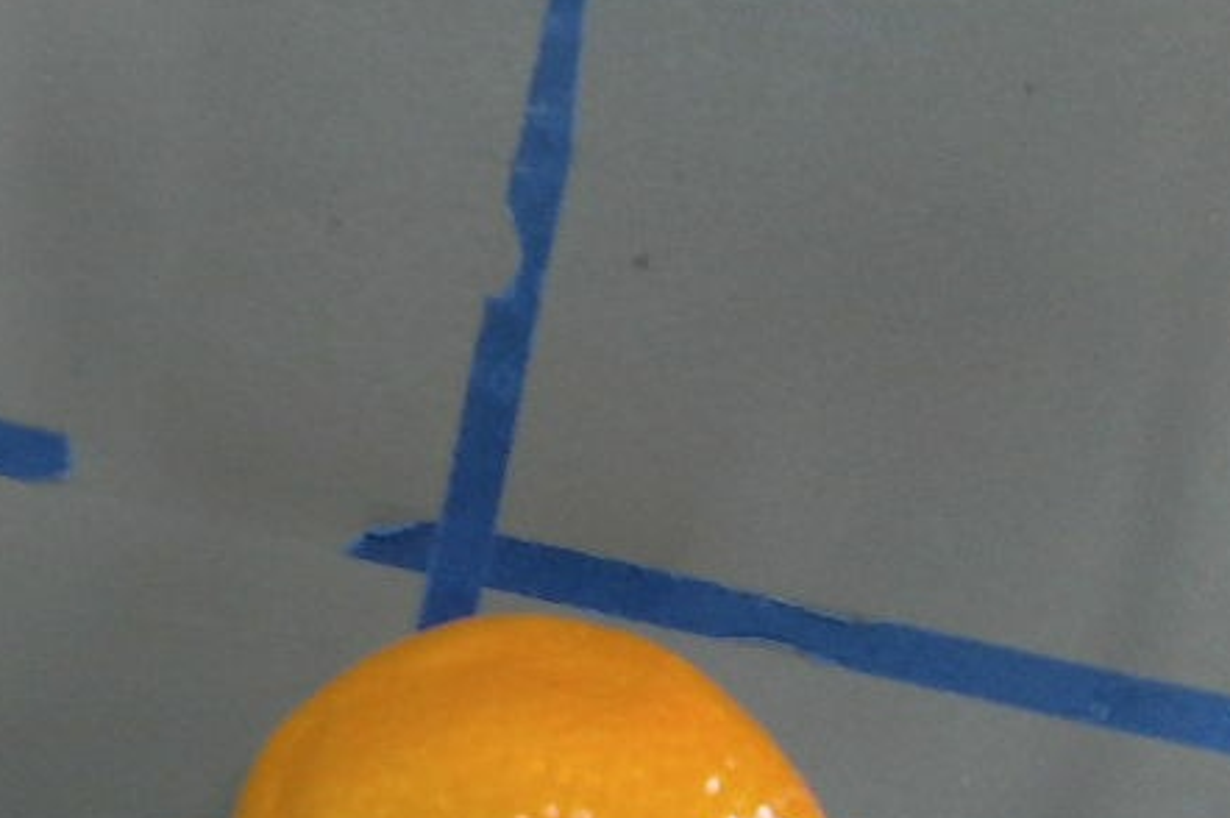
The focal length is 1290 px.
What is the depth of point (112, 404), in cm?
23.5
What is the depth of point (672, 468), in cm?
23.0
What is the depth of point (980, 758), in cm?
22.6
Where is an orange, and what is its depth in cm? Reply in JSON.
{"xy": [502, 758], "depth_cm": 14.8}
